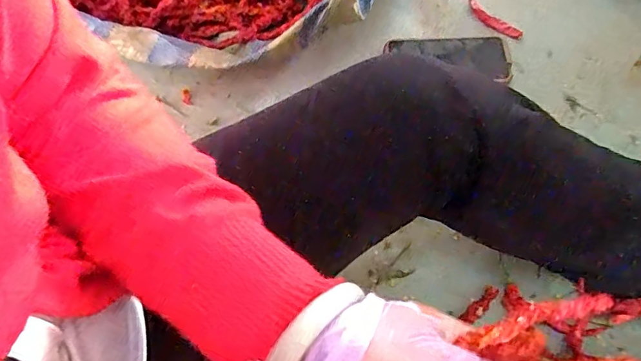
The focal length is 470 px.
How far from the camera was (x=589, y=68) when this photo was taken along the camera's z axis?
595 mm

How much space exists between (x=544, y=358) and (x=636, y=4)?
2.003 feet

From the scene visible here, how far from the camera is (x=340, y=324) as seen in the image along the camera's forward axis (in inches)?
8.95

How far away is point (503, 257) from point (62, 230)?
389mm

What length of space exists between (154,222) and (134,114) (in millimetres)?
77

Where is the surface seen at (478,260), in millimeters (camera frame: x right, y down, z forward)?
(166, 84, 482)

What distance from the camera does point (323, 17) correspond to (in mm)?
565

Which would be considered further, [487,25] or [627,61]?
[487,25]

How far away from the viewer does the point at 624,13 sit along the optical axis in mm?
637

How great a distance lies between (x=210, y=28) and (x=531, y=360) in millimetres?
552

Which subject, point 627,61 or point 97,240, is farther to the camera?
point 627,61

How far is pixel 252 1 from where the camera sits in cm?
65.2

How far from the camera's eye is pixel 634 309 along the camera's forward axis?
0.419 m

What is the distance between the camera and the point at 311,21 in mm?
568

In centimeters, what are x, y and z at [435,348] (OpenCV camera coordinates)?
(5.7, 8.3, 22.7)

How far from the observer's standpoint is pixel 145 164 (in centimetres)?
27.2

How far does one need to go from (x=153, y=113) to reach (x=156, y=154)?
0.136 feet

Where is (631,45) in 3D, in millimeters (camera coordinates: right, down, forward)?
(411, -178, 596)

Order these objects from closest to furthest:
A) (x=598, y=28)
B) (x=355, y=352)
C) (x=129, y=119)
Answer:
(x=355, y=352) < (x=129, y=119) < (x=598, y=28)

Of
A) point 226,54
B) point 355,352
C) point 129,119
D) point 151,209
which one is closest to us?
point 355,352

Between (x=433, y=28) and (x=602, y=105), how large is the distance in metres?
0.261

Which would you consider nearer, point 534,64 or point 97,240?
point 97,240

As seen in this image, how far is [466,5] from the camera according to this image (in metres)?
0.688
